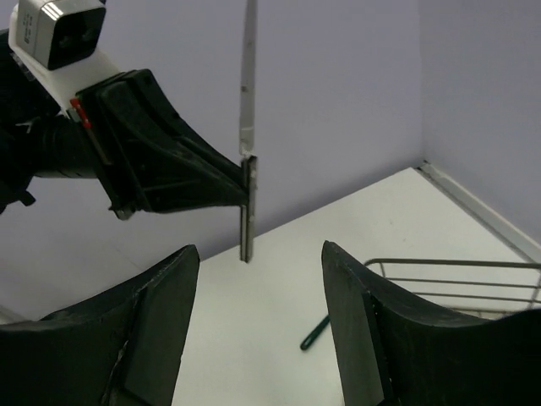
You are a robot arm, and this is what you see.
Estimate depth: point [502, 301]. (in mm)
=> ~486 millimetres
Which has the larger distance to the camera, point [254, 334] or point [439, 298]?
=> Point [254, 334]
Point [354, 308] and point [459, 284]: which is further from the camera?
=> Point [459, 284]
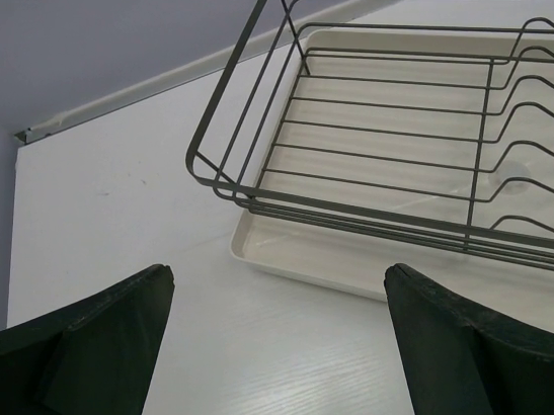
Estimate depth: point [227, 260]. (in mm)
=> ~406 millimetres
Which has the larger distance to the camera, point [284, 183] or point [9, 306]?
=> Point [9, 306]
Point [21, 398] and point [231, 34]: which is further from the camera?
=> Point [231, 34]
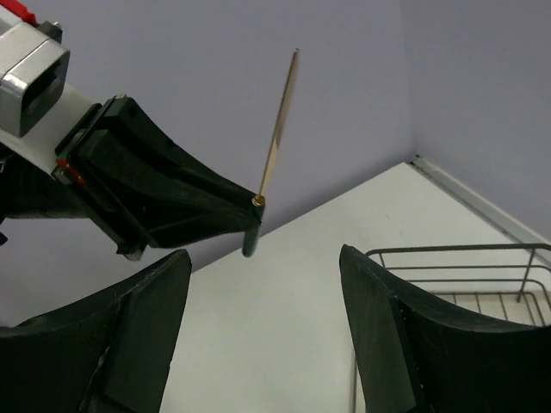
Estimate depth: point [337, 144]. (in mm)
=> ~763 millimetres
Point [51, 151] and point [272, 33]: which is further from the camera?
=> Point [272, 33]
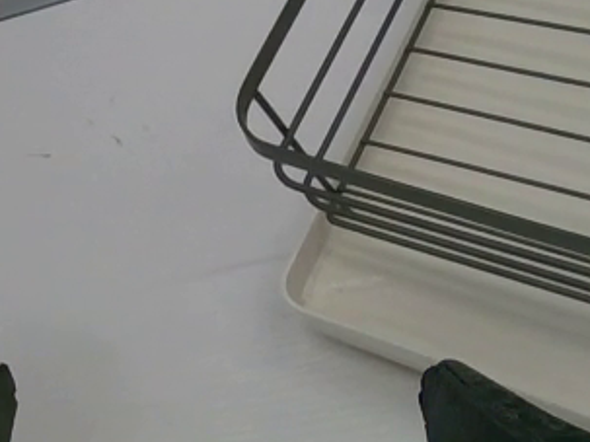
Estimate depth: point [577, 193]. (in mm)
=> ~358 millimetres
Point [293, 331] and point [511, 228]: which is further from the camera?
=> Point [293, 331]
